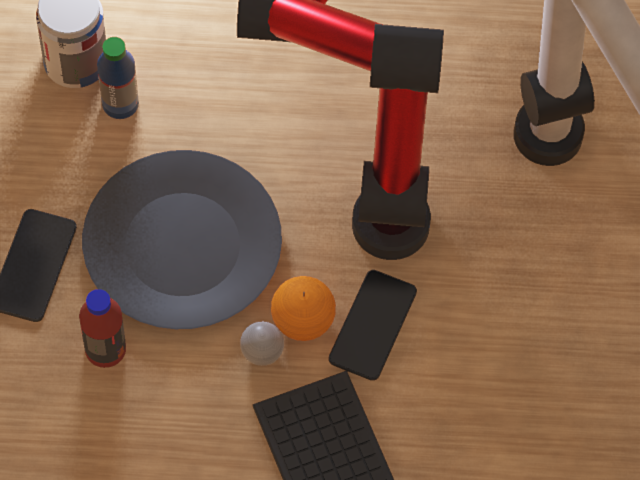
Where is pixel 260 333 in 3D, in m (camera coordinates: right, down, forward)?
(-0.076, 0.120, 3.105)

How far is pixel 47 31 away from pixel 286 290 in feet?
1.556

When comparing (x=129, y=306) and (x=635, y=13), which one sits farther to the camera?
(x=635, y=13)

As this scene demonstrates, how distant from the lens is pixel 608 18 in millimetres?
2952

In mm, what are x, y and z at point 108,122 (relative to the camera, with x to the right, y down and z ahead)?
(-288, -160, 3300)

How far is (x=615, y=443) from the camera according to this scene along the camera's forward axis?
3108mm

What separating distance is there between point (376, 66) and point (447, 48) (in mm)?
404

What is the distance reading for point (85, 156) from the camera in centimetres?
327.6

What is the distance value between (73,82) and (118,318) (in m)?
0.409

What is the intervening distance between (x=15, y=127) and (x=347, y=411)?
2.012 feet

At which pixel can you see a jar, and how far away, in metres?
[71, 40], 3.208 metres

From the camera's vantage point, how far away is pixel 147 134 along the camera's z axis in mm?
3293

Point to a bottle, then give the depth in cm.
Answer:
(102,329), 304.1 cm

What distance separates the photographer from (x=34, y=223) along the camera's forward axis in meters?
3.221

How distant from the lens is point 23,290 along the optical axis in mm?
3178

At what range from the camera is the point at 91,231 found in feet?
10.516

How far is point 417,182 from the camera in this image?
3118 mm

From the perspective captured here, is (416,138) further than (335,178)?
No
